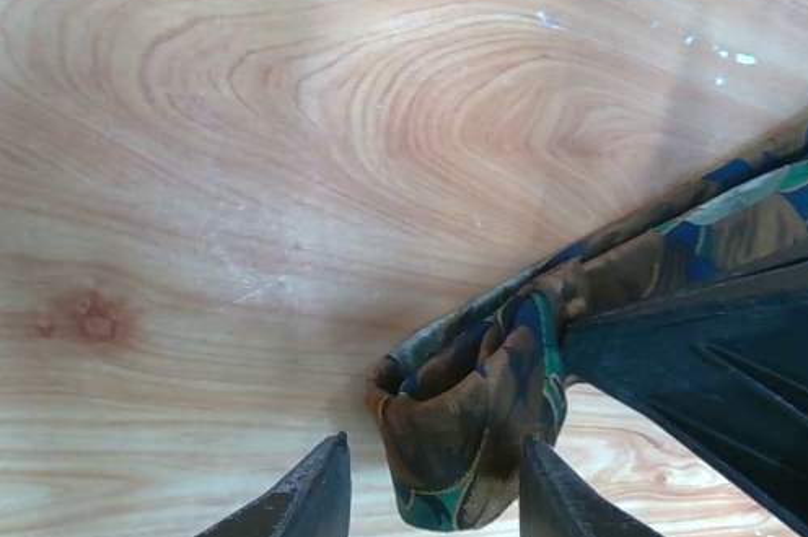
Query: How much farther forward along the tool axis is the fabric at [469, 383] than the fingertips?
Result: 13 mm.
